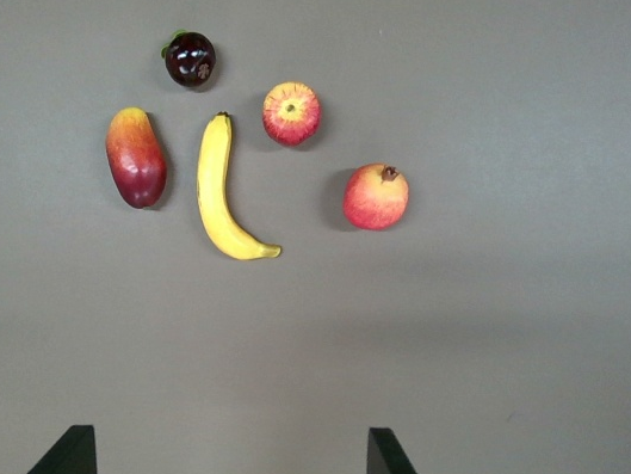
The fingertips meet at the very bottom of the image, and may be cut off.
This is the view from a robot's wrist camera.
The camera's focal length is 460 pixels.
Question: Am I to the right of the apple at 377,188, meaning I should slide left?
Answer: no

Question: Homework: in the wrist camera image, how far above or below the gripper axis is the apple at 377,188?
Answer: 132 mm up

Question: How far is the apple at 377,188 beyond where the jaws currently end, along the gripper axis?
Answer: 379 mm

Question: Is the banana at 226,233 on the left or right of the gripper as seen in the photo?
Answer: left

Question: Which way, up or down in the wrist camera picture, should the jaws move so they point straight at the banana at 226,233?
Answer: up

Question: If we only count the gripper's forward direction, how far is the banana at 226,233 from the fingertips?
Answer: 427 mm

